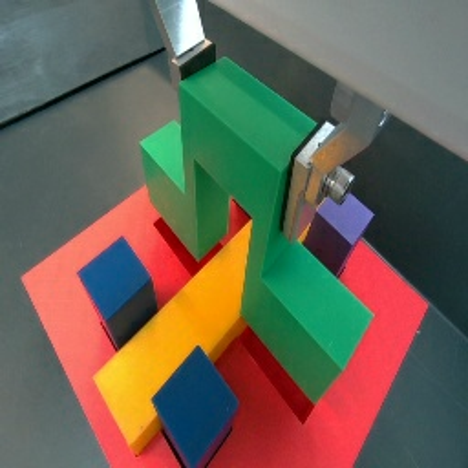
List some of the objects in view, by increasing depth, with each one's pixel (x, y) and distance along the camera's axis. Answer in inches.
blue block: [196, 408], 5.2 in
blue block: [121, 289], 6.2 in
red board: [265, 432], 7.1 in
yellow block: [205, 313], 7.2 in
purple block: [335, 229], 7.5 in

